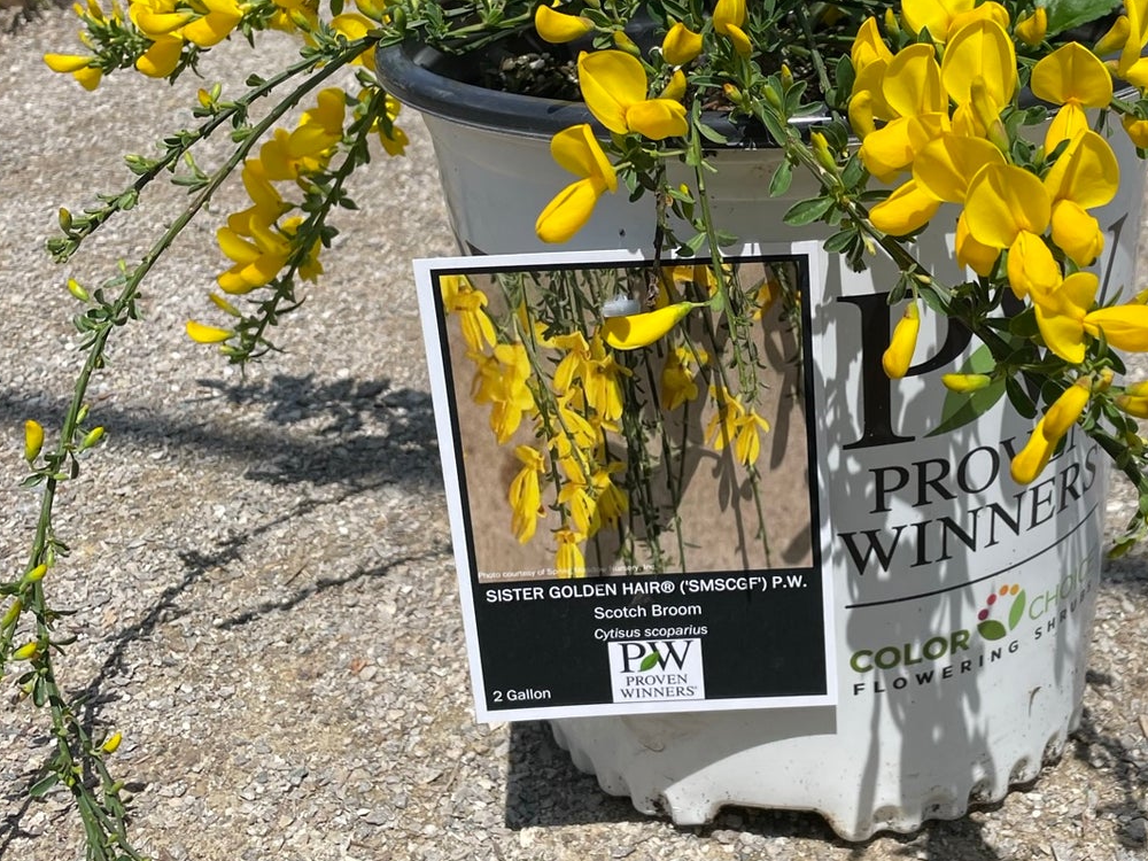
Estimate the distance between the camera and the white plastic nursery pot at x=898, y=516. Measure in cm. about 65.4cm
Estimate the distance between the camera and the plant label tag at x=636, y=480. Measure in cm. about 65.1cm
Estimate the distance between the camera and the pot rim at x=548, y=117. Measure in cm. about 62.0cm
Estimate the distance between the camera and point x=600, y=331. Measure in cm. about 63.5cm
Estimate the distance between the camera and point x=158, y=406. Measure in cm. about 92.1cm
